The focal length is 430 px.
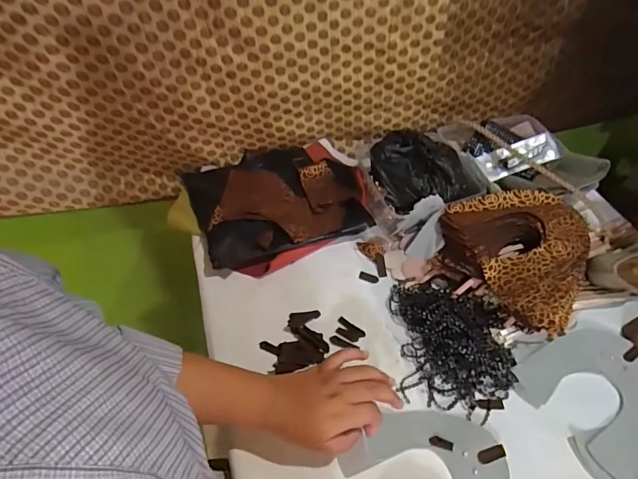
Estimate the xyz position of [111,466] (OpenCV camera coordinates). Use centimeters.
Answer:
(-9.0, 9.9, 18.8)

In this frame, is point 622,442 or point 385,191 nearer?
point 622,442

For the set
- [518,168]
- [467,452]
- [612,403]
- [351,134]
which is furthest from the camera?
[351,134]

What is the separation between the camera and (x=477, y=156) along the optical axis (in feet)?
2.392

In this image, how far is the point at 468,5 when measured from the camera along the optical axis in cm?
62.3

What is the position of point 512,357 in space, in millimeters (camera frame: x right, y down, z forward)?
(242, 147, 545)

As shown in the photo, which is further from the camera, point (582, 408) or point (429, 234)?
point (429, 234)

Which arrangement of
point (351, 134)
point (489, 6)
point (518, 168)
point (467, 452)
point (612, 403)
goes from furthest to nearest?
1. point (351, 134)
2. point (518, 168)
3. point (489, 6)
4. point (612, 403)
5. point (467, 452)

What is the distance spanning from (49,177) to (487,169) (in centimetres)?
72.5

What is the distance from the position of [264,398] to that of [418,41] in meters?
0.548

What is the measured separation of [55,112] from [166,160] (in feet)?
0.588

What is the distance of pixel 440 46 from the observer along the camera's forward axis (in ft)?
2.172

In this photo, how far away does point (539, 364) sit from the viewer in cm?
54.2

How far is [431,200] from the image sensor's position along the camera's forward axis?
617 millimetres

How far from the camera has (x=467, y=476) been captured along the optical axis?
0.455m

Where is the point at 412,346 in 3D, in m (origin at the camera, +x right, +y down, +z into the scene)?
(0.118, 0.135, 0.548)

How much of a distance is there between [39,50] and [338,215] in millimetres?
450

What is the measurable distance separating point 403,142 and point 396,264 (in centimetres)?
18.2

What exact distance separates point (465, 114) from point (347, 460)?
0.628m

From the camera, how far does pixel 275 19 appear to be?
0.573m

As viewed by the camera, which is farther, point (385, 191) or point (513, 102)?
point (513, 102)

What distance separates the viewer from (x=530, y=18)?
67.0 cm

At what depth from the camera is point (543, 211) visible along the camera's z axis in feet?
1.959
